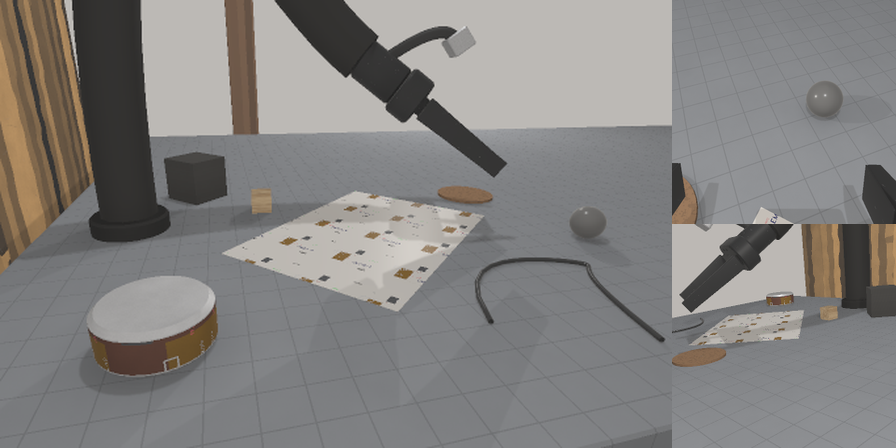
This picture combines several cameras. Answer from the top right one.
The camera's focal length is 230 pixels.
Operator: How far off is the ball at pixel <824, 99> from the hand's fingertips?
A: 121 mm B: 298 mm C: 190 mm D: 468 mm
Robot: A
